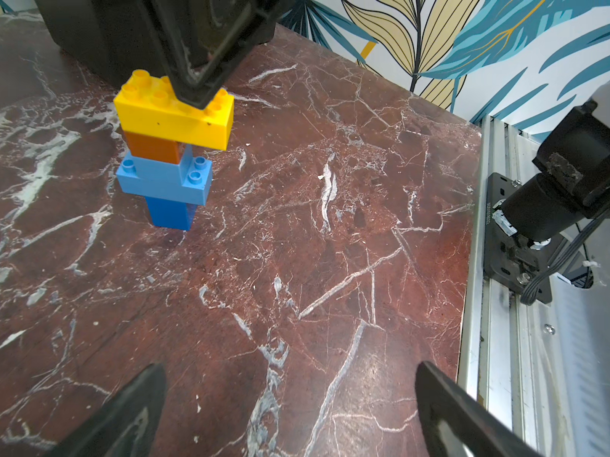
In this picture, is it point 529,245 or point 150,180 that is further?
point 529,245

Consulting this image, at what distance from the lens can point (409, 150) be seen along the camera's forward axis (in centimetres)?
41.7

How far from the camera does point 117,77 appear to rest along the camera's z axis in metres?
0.296

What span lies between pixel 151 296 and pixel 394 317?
0.212m

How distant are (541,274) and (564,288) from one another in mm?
57

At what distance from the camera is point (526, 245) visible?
33.1 centimetres

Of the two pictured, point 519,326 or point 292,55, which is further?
point 292,55

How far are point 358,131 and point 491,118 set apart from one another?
354 mm

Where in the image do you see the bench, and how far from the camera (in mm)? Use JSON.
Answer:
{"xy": [318, 277], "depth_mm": 247}

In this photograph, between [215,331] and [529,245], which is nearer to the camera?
[215,331]

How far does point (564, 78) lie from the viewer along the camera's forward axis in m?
0.492

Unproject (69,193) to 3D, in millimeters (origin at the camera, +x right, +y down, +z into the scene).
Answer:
(-218, -30, 222)

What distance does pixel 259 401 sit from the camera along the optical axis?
7.06 inches

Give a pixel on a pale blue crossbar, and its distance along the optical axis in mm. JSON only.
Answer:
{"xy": [164, 179], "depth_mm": 184}

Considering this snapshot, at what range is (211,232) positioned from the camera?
241 mm

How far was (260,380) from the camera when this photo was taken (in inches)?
7.34

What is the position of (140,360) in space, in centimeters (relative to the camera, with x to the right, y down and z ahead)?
(-11.5, 8.6, 17.2)

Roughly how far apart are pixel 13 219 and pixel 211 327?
187mm

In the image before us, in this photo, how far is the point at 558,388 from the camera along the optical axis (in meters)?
0.248
